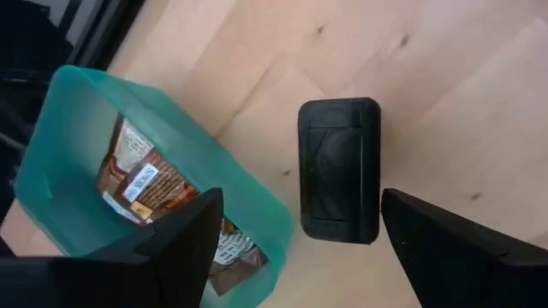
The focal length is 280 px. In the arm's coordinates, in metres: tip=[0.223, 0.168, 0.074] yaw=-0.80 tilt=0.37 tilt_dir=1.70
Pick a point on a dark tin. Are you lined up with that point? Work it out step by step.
Dark tin: at (337, 169)
Going straight down, the gripper lands at: (302, 204)
Error right in the image ≈ 0.013 m
Error up in the image ≈ 0.015 m
Image right, in the arm's axes = (cos(yaw), sin(yaw)) = (cos(-0.80), sin(-0.80)) = (0.697, -0.717)
Image up, in the arm's axes = (-sin(yaw), cos(yaw)) = (0.717, 0.697)
Move = error right × image right + error up × image up = 0.013 × (0.697, -0.717) + 0.015 × (0.717, 0.697) = (0.020, 0.001) m
Target = tip + move = (0.223, 0.168) + (0.020, 0.001) = (0.243, 0.169) m
Length of the move = √(0.020² + 0.001²) = 0.02002 m
Lined up (within 0.02 m)? 0.02002 ≥ 0.02, so no
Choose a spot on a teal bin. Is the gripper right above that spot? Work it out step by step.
Teal bin: at (77, 111)
Going straight down, the gripper lands at: (302, 204)
Error right in the image ≈ -0.164 m
Error up in the image ≈ 0.039 m
Image right, in the arm's axes = (cos(yaw), sin(yaw)) = (cos(-0.80), sin(-0.80)) = (0.697, -0.717)
Image up, in the arm's axes = (-sin(yaw), cos(yaw)) = (0.717, 0.697)
Move = error right × image right + error up × image up = -0.164 × (0.697, -0.717) + 0.039 × (0.717, 0.697) = (-0.086, 0.145) m
Target = tip + move = (0.223, 0.168) + (-0.086, 0.145) = (0.137, 0.313) m
Length of the move = √((-0.086)² + 0.145²) = 0.169 m
Lined up (within 0.02 m)? 0.169 ≥ 0.02, so no
